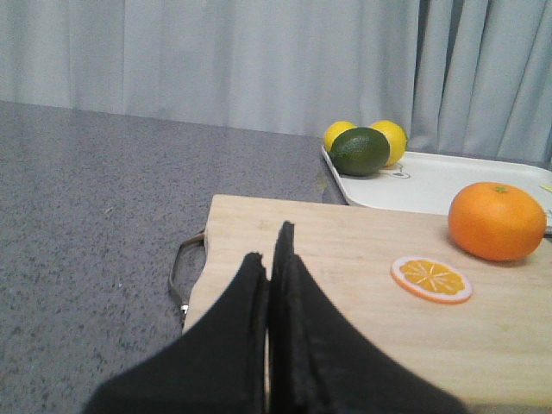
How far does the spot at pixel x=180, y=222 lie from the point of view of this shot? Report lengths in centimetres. Roughly 39.2cm.
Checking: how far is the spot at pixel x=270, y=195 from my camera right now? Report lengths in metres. The spot at pixel x=270, y=195 sits about 0.483m away.
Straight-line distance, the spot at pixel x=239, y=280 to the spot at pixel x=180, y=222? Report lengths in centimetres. Straight line: 29.7cm.
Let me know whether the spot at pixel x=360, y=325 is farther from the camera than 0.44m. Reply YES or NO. NO
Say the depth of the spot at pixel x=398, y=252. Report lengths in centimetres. Around 35.5cm.
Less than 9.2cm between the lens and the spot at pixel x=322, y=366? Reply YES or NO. YES
